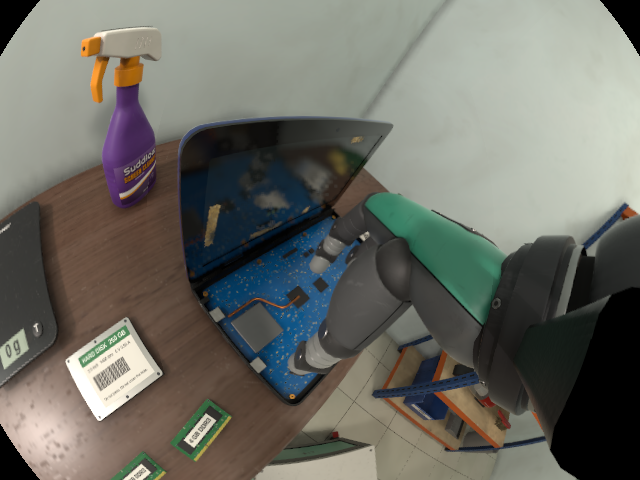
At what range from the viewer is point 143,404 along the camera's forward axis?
0.121 m

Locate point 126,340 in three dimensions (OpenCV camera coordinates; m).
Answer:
(-0.190, 0.098, 0.143)

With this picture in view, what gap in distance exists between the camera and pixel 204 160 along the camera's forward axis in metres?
0.099

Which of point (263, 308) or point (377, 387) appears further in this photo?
point (377, 387)

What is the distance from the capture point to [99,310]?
0.144m

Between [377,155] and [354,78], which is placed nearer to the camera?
[354,78]

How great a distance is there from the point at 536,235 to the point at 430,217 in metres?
0.939

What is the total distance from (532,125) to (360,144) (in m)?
0.784

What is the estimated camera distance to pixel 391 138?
0.814m

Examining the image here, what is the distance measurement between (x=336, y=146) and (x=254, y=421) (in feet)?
0.935

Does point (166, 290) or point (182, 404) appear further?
point (166, 290)

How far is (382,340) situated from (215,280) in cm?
128.6

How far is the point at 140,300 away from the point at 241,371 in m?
0.133

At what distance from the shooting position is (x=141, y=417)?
0.365 feet

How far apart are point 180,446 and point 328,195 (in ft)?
1.151

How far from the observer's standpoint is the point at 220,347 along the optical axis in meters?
0.196

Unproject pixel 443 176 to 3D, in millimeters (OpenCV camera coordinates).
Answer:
(484, -249, 754)

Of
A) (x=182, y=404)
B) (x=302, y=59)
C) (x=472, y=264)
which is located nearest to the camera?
(x=472, y=264)

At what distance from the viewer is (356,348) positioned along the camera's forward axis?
111 millimetres

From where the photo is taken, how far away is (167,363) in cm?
15.9

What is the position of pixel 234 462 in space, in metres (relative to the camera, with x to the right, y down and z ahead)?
(-0.083, 0.216, 0.126)

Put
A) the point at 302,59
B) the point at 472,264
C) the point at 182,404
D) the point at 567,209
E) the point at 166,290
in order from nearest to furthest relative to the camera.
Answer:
the point at 472,264
the point at 182,404
the point at 166,290
the point at 302,59
the point at 567,209

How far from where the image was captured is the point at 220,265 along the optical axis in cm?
22.2
